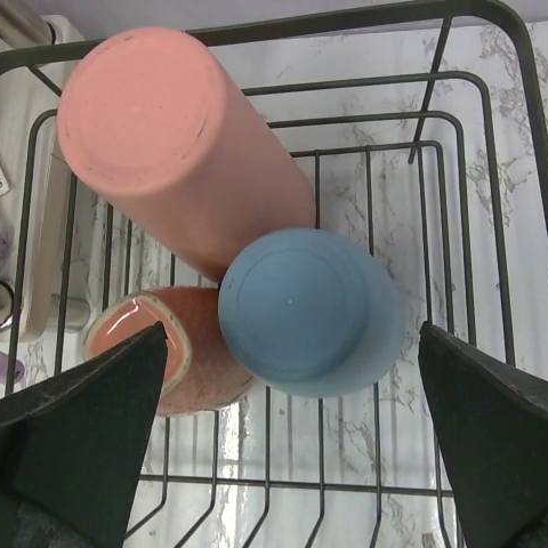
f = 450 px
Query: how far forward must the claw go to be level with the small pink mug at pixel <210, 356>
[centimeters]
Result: approx. 1.2 centimeters
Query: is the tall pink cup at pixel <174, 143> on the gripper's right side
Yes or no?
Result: no
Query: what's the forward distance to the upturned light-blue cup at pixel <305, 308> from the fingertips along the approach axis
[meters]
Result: approx. 0.005 meters
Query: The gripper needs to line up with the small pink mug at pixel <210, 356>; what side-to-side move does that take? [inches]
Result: left 1.3 inches
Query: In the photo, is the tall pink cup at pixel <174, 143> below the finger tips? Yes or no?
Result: no
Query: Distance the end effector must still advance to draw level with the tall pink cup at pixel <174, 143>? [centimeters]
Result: approx. 4.2 centimeters
